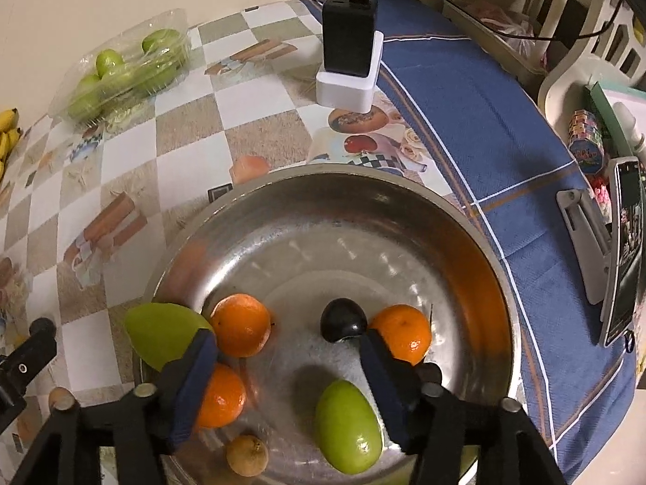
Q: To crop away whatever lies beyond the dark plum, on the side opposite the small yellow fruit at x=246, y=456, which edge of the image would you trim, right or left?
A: right
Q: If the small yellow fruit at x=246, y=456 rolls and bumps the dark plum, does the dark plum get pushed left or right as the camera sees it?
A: right
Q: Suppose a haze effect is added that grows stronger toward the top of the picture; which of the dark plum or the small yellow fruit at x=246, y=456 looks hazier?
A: the dark plum
